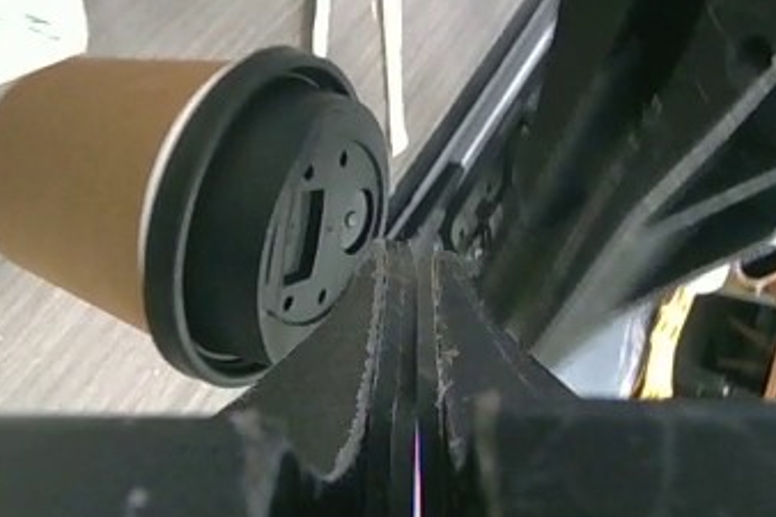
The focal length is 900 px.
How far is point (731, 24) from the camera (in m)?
0.18
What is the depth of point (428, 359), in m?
0.09
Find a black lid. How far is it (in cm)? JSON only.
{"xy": [274, 187], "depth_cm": 20.8}
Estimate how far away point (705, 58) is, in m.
0.18
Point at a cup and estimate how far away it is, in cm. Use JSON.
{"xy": [196, 196], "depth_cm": 20.6}
